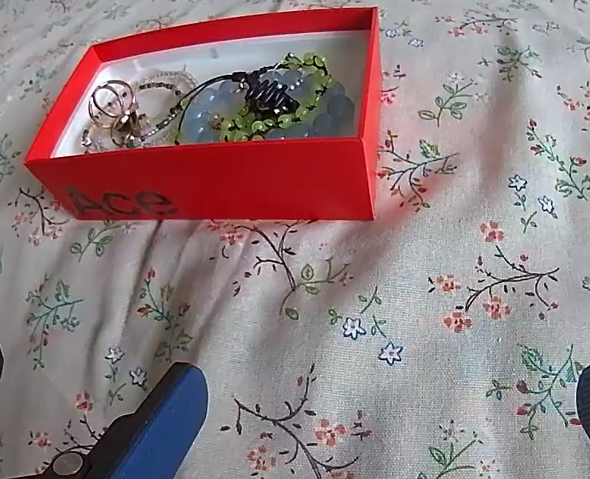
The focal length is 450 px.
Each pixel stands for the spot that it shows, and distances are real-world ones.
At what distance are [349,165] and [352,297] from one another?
0.054 meters

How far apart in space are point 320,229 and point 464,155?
8.4 centimetres

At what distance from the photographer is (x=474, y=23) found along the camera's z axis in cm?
27.3

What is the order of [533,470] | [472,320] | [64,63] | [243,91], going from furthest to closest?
[64,63] → [243,91] → [472,320] → [533,470]

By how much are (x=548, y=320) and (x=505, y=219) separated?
0.051 m

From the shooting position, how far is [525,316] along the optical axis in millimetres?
169

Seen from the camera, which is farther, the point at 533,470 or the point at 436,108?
the point at 436,108

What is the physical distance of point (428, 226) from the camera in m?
0.195

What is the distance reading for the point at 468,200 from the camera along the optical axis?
7.79 inches

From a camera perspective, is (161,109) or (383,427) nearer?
(383,427)

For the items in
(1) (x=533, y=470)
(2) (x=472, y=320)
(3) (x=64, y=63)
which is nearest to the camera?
(1) (x=533, y=470)

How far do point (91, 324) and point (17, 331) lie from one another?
0.184 ft

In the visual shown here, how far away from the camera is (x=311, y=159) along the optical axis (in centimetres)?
17.6

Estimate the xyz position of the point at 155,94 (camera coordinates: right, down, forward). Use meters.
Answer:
(-0.082, -0.081, 0.240)

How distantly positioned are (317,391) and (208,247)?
8.8 cm

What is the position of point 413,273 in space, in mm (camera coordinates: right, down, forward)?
(50, 14, 187)

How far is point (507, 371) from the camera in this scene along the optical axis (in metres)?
0.161

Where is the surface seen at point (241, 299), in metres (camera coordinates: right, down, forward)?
(-0.024, 0.026, 0.197)

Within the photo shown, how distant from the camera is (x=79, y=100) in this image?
24.3 cm

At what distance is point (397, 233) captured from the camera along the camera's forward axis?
199 mm

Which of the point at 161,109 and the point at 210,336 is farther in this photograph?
the point at 161,109

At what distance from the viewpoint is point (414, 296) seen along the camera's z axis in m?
0.183

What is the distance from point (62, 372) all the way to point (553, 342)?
9.14 inches
